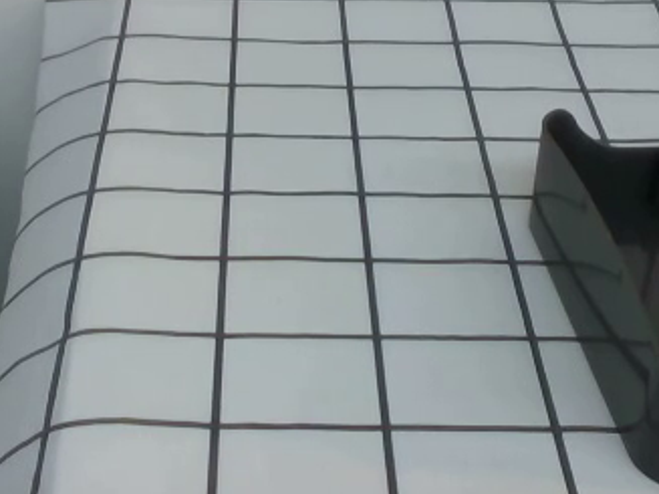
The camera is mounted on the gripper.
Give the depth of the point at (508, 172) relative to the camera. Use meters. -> 0.478m.
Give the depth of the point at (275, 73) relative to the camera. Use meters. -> 0.536m.
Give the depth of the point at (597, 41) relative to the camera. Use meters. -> 0.579m.
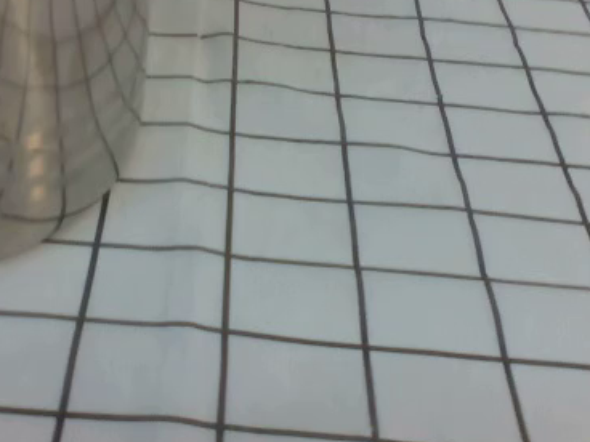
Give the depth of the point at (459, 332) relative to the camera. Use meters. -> 0.344m.
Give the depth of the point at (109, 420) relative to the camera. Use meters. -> 0.292m.
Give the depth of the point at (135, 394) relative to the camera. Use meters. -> 0.301m.
